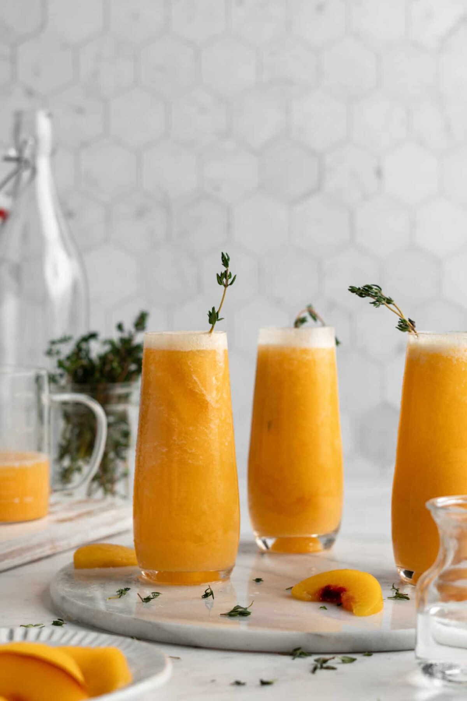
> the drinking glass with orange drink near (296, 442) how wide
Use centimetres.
6.1 centimetres
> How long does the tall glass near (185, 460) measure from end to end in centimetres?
14.9 centimetres
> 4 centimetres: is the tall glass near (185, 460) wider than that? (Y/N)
Y
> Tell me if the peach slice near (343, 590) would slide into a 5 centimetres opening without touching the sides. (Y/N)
Y
